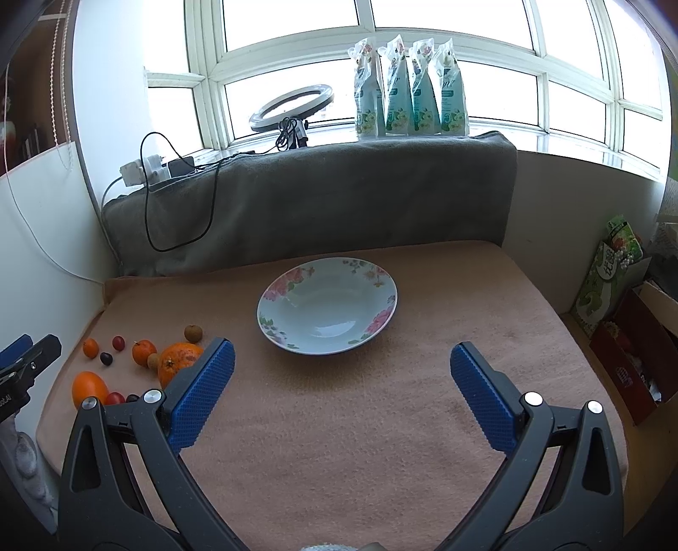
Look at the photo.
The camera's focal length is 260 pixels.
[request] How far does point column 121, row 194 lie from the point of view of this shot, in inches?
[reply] 16.5
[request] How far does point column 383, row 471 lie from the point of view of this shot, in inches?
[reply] 6.5
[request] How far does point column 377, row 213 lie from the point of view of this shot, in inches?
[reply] 15.7
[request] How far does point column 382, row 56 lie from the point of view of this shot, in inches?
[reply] 17.3
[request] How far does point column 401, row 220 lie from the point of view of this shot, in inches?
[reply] 16.0
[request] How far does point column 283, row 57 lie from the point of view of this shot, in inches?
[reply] 31.3
